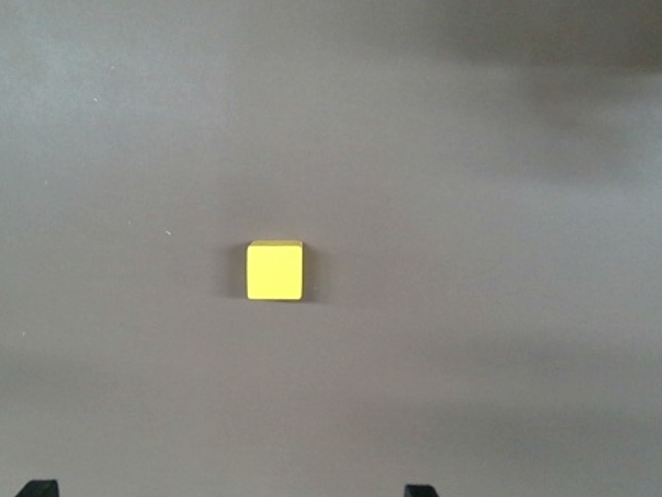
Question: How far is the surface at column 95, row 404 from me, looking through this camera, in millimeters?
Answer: 589 mm

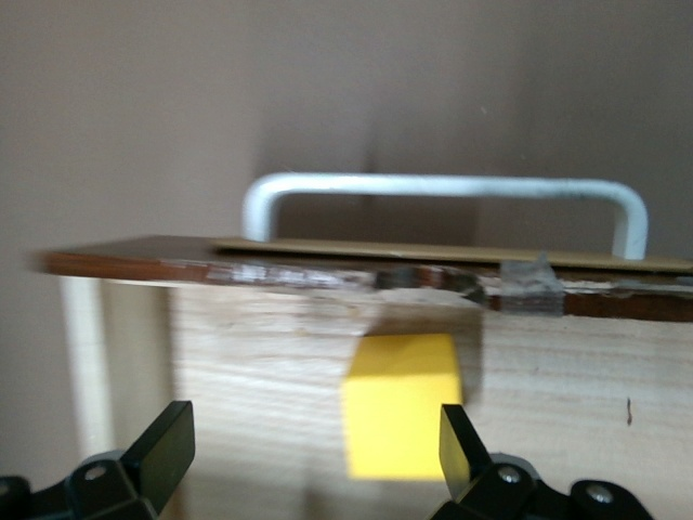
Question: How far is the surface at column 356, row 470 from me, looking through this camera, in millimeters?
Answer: 192 mm

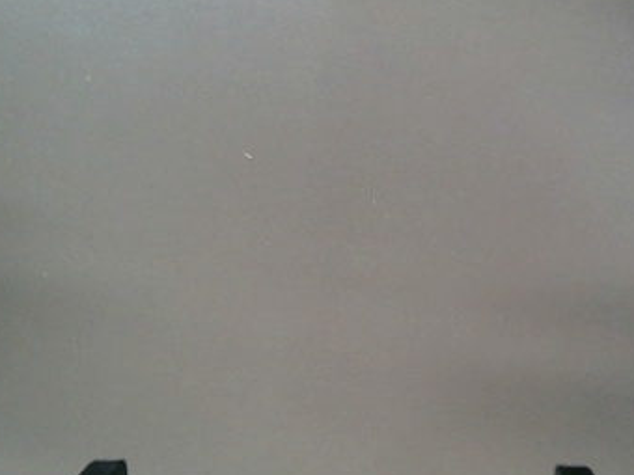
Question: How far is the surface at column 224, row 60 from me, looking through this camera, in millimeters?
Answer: 542 mm

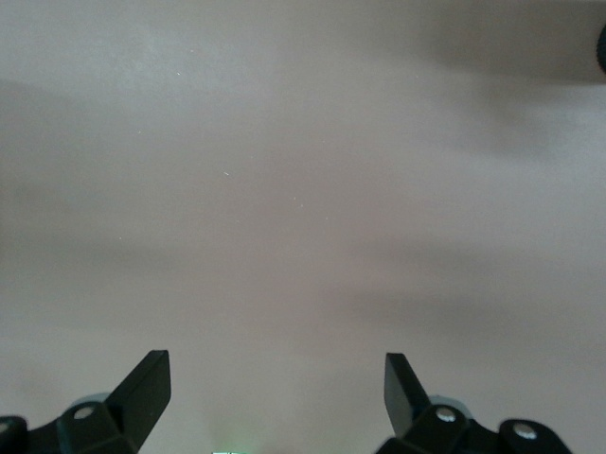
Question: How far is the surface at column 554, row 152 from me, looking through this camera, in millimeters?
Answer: 498 mm

